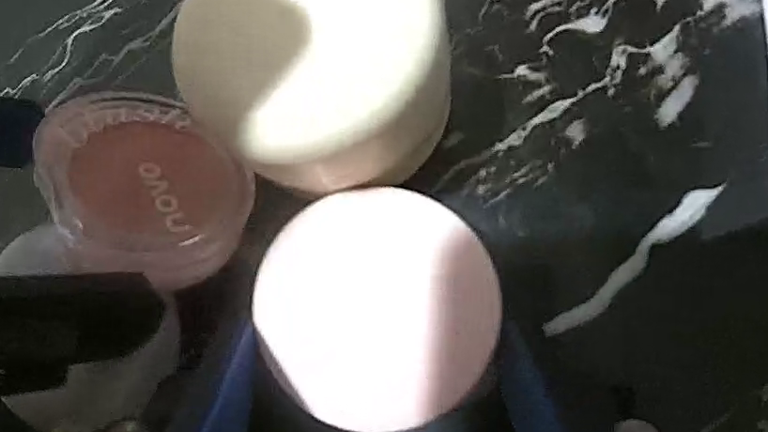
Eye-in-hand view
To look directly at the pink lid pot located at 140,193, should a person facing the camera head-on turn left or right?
right

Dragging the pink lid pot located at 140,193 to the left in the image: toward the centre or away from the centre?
away from the centre

